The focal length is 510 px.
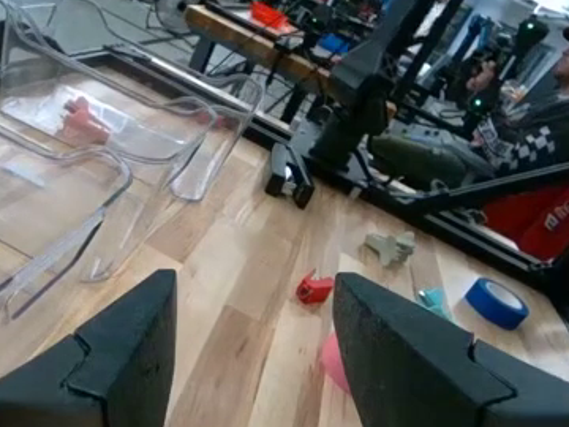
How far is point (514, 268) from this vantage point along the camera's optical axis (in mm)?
788

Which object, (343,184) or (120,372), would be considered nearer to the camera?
(120,372)

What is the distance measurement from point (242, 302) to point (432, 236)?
44.4 cm

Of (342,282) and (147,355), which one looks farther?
(342,282)

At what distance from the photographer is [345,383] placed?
1.262 feet

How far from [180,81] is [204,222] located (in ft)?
1.233

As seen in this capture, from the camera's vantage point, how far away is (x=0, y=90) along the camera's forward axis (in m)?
0.511

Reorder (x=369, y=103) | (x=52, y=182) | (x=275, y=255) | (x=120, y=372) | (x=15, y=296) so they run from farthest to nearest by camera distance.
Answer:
1. (x=369, y=103)
2. (x=275, y=255)
3. (x=52, y=182)
4. (x=15, y=296)
5. (x=120, y=372)

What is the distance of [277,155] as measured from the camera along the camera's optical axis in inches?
26.78

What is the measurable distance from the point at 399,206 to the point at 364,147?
119mm

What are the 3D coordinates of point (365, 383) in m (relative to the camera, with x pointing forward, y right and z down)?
(0.092, 0.014, 0.030)

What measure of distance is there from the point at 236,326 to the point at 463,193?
1.560 ft

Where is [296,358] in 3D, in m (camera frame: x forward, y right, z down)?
(0.385, 0.008, 0.107)

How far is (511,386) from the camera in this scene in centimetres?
6.6

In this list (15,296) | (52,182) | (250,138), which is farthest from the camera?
(250,138)

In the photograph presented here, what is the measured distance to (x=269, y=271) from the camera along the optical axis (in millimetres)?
473

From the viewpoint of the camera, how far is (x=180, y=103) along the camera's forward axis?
0.753m

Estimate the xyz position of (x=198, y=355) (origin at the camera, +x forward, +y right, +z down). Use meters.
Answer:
(0.335, -0.058, 0.094)

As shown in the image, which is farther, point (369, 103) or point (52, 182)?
point (369, 103)

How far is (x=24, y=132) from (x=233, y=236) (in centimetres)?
22.8

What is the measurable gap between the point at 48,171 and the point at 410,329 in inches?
16.61

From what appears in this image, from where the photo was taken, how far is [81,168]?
46.0 cm

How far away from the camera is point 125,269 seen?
374mm
